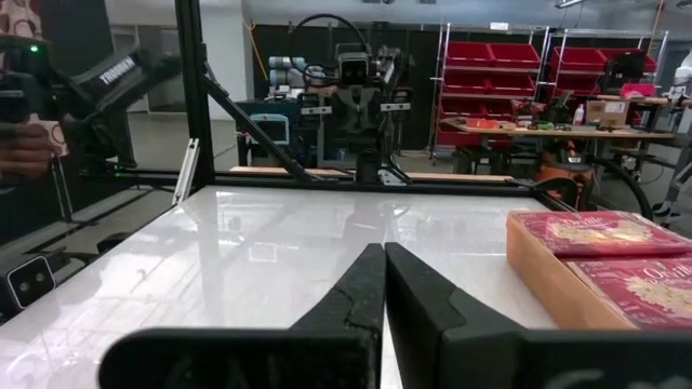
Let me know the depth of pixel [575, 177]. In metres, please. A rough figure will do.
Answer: 2.89 metres.
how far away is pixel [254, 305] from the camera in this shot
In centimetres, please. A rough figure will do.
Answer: 37 centimetres.
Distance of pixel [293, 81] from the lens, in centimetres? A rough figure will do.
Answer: 279 centimetres.
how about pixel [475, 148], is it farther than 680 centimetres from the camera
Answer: Nope.
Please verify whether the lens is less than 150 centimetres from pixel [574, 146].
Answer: Nope.
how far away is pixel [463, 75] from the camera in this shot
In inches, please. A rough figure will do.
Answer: 168 inches.
